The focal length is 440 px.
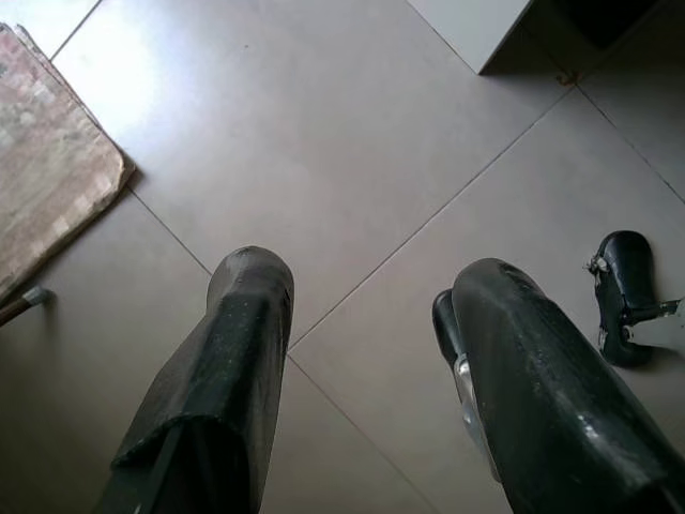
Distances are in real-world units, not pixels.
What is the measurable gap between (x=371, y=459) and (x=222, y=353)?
717 millimetres

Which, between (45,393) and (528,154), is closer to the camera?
(528,154)

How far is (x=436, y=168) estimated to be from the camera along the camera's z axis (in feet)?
2.097

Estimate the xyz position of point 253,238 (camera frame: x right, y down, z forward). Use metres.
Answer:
(-0.146, -0.030, 0.674)

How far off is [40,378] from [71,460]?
18.3 centimetres

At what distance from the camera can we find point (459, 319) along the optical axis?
0.102 meters

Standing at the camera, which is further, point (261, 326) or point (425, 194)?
point (425, 194)

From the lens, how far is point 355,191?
65.4cm

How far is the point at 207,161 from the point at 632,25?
636 millimetres

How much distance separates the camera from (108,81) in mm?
668

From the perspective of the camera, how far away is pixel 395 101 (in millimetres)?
632

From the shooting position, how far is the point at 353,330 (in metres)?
0.681

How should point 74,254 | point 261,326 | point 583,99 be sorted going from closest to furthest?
point 261,326
point 583,99
point 74,254

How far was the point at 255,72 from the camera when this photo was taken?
0.645m

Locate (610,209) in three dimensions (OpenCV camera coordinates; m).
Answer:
(0.381, -0.069, 0.623)

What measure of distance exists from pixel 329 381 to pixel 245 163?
366 millimetres

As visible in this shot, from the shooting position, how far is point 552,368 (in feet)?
0.200

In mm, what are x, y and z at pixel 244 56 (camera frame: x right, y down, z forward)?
(-153, -300, 644)

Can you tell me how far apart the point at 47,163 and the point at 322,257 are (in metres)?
0.460

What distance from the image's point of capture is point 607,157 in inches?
24.30

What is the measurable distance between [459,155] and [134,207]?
0.508m

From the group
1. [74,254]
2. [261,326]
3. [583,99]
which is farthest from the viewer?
[74,254]
